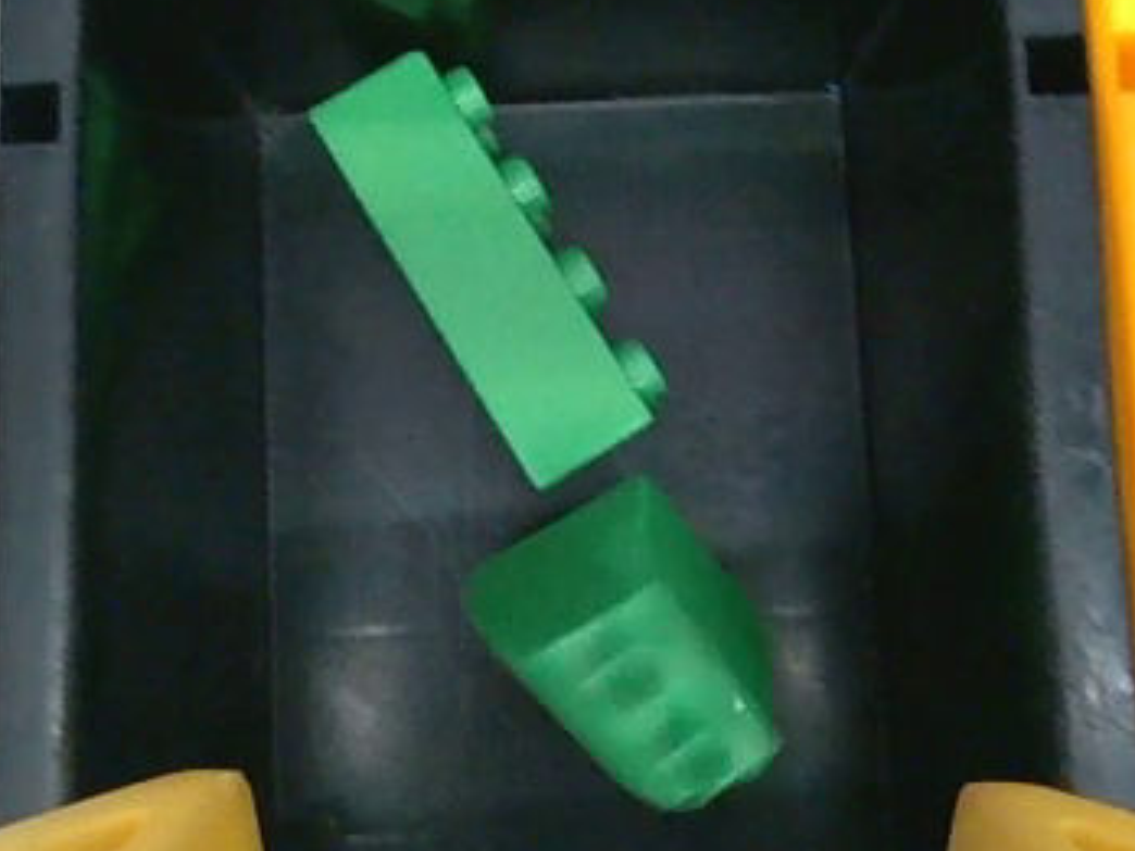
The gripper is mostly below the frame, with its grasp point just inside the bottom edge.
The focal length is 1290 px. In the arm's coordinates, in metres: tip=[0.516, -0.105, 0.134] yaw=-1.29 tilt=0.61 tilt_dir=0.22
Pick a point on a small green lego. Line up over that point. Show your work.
Small green lego: pixel (611, 611)
Going straight down, the gripper lands at: (578, 730)
Gap right in the image: about 0.004 m
Gap up in the image: about 0.015 m
Image right, in the arm's axes = (cos(yaw), sin(yaw)) = (cos(-1.29), sin(-1.29)) = (0.277, -0.961)
Image up, in the arm's axes = (-sin(yaw), cos(yaw)) = (0.961, 0.277)
Move = gap right * image right + gap up * image up = 0.004 * (0.277, -0.961) + 0.015 * (0.961, 0.277) = (0.016, 0.000) m
Target = tip + move = (0.516, -0.105) + (0.016, 0.000) = (0.532, -0.105) m
Distance to move = sqrt(0.016^2 + 0.000^2) = 0.016 m
Lined up already (within 0.02 m)? 0.016 < 0.02, so yes
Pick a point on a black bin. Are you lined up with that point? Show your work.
Black bin: pixel (764, 24)
Going straight down, the gripper lands at: (578, 730)
Gap right in the image: about 0.026 m
Gap up in the image: about 0.099 m
Image right, in the arm's axes = (cos(yaw), sin(yaw)) = (cos(-1.29), sin(-1.29)) = (0.277, -0.961)
Image up, in the arm's axes = (-sin(yaw), cos(yaw)) = (0.961, 0.277)
Move = gap right * image right + gap up * image up = 0.026 * (0.277, -0.961) + 0.099 * (0.961, 0.277) = (0.102, 0.002) m
Target = tip + move = (0.516, -0.105) + (0.102, 0.002) = (0.618, -0.103) m
Distance to move = sqrt(0.102^2 + 0.002^2) = 0.102 m
Lined up (within 0.02 m)? 0.102 >= 0.02, so no
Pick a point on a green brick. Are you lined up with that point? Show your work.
Green brick: pixel (461, 210)
Going straight down, the gripper lands at: (578, 730)
Gap right in the image: about -0.017 m
Gap up in the image: about 0.071 m
Image right, in the arm's axes = (cos(yaw), sin(yaw)) = (cos(-1.29), sin(-1.29)) = (0.277, -0.961)
Image up, in the arm's axes = (-sin(yaw), cos(yaw)) = (0.961, 0.277)
Move = gap right * image right + gap up * image up = -0.017 * (0.277, -0.961) + 0.071 * (0.961, 0.277) = (0.064, 0.036) m
Target = tip + move = (0.516, -0.105) + (0.064, 0.036) = (0.580, -0.069) m
Distance to move = sqrt(0.064^2 + 0.036^2) = 0.073 m
Lined up (within 0.02 m)? 0.073 >= 0.02, so no
